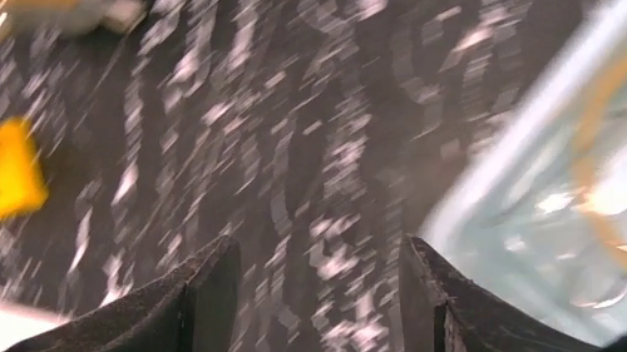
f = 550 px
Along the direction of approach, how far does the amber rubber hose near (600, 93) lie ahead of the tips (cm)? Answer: 18.2 centimetres more.
